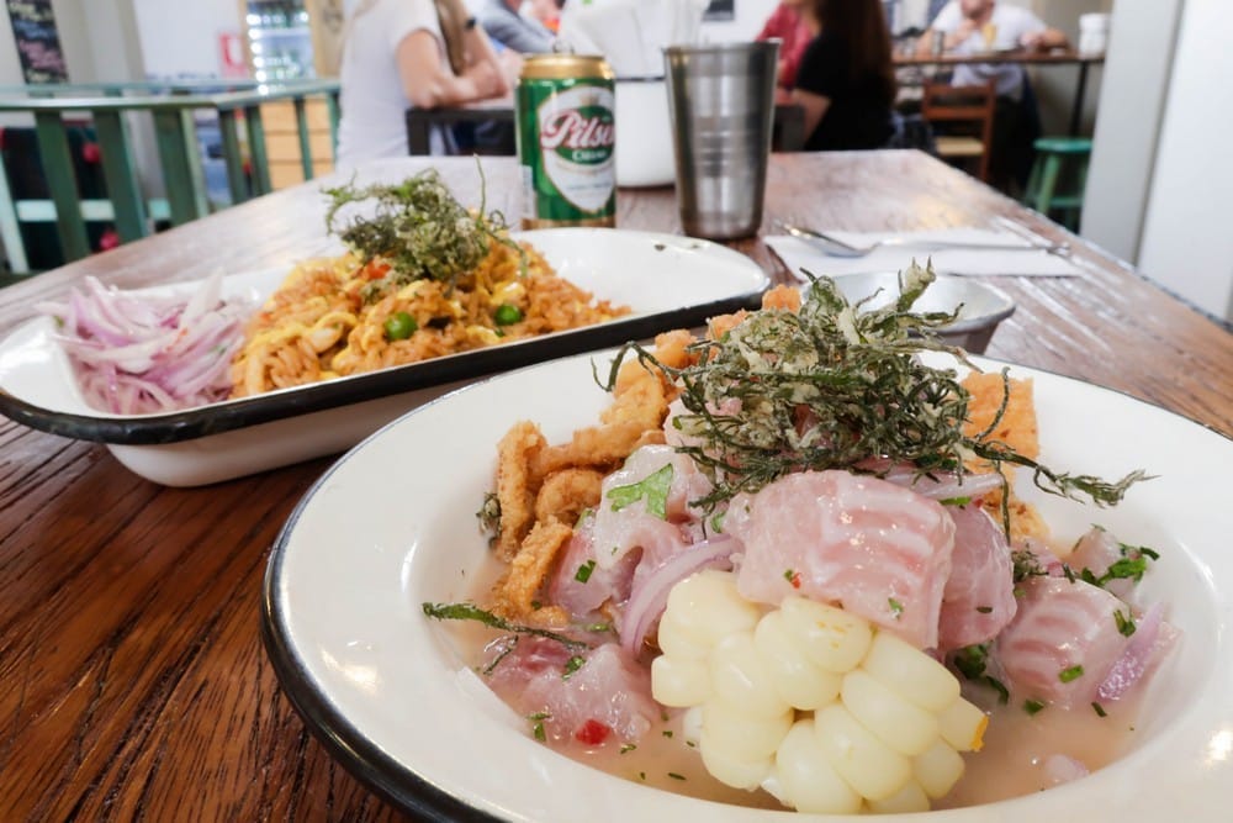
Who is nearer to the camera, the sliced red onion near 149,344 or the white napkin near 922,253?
the sliced red onion
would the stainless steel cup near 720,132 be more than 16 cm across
no
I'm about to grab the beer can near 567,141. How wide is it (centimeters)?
6.0 cm
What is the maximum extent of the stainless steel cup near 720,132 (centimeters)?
13.3 cm
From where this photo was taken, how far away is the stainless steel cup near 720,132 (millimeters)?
802 mm
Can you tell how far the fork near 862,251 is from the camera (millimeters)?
744 mm
